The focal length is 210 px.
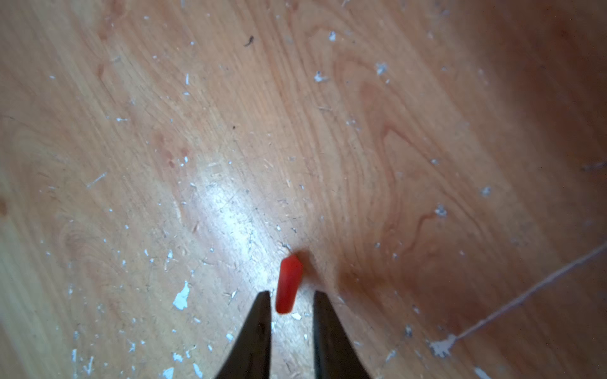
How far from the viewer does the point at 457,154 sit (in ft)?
0.29

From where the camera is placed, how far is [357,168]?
0.10m

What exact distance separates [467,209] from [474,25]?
2.76 inches

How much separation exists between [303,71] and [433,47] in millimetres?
56

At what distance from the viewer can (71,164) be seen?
0.482ft

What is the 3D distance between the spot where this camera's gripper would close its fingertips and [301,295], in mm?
16

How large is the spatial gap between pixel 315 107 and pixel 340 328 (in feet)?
0.28

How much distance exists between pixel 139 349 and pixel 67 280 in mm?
74

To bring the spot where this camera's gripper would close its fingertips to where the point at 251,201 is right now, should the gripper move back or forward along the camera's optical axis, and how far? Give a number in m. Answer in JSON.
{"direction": "forward", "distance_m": 0.019}

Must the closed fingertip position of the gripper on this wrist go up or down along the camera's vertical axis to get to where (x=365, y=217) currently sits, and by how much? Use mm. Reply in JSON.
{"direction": "up", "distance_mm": 37}

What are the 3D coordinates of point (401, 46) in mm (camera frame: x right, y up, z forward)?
(45, 56, 92)

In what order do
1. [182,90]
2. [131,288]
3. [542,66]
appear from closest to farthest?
[542,66]
[182,90]
[131,288]

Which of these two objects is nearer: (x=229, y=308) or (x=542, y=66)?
(x=542, y=66)

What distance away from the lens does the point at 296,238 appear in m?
0.11

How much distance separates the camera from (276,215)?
112 mm

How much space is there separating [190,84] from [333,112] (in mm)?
82

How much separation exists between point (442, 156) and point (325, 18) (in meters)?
0.08

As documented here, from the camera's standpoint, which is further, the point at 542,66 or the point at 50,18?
the point at 50,18

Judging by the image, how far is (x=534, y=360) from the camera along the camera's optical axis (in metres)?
0.09

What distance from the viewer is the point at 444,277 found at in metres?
0.09

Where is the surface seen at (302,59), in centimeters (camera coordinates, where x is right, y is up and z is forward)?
(0.2, 5.7, 10.3)

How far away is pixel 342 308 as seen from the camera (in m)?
0.11

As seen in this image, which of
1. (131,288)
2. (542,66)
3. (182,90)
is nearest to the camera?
(542,66)

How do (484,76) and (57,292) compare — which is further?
(57,292)

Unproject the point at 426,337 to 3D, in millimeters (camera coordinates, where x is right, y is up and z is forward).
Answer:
(59, -65, 98)

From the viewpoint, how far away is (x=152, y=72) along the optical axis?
0.410 ft

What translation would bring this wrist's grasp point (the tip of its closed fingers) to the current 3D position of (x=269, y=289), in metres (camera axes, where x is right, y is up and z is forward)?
(-0.016, -0.001, 0.020)
